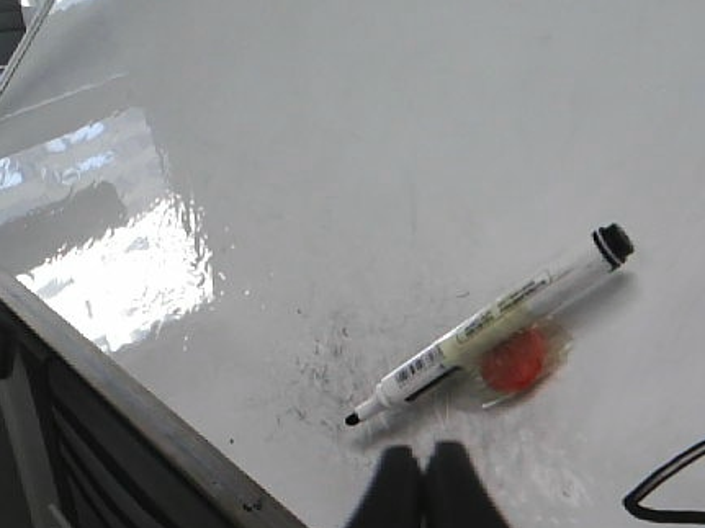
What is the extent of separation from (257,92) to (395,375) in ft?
0.853

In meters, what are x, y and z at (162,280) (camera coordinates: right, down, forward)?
(-0.117, 0.010, 0.510)

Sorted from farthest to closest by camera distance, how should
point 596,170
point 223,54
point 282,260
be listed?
1. point 223,54
2. point 282,260
3. point 596,170

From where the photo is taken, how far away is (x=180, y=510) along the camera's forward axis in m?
0.573

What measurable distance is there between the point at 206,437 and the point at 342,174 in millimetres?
154

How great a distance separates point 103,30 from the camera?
0.728m

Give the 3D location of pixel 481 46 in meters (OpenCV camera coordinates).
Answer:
(0.063, -0.105, 0.388)

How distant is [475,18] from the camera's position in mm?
398

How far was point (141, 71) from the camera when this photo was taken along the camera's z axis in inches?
25.42

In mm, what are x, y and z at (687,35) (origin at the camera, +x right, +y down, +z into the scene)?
(131, -89, 306)

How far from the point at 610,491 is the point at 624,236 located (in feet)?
0.290

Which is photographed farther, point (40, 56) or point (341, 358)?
point (40, 56)

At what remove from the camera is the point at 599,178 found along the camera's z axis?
31.2cm

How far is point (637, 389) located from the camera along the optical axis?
26.8 cm

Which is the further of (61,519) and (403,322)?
(61,519)

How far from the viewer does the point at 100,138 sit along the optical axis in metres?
0.654

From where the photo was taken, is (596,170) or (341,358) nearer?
(596,170)

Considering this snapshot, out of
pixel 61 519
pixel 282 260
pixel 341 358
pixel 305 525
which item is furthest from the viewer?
pixel 61 519

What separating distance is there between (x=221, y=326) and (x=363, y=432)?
0.133 meters

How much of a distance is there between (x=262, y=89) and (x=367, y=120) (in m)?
0.110

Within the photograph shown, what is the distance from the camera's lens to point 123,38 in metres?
0.693

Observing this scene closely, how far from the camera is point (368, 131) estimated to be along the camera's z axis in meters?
0.425

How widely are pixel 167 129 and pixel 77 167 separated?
0.393ft
